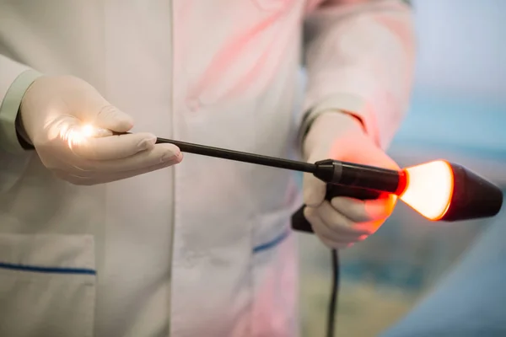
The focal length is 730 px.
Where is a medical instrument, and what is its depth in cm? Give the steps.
Position in the image: (369, 183)
Edge pixels: (157, 142), (501, 200)
Apparent size = √((501 − 157)² + (200 − 142)²) = 349 px
Actual size ≈ 35.9 cm
Distance from the camera = focal length × actual size / apparent size = 730 × 35.9 / 349 = 75.1 cm
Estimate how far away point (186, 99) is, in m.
0.85
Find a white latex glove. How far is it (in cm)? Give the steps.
Position in the image: (83, 150)
Edge pixels: (23, 101), (164, 167)
Apparent size = √((164 − 23)² + (167 − 101)²) = 156 px
Actual size ≈ 16.1 cm
Distance from the camera = focal length × actual size / apparent size = 730 × 16.1 / 156 = 75.3 cm
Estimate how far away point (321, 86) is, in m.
0.99
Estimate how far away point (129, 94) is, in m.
0.84
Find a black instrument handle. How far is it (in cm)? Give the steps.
Position in the image: (329, 195)
Edge pixels: (292, 222), (380, 192)
Apparent size = √((380 − 292)² + (222 − 192)²) = 93 px
Actual size ≈ 10.8 cm
Distance from the camera = focal length × actual size / apparent size = 730 × 10.8 / 93 = 84.8 cm
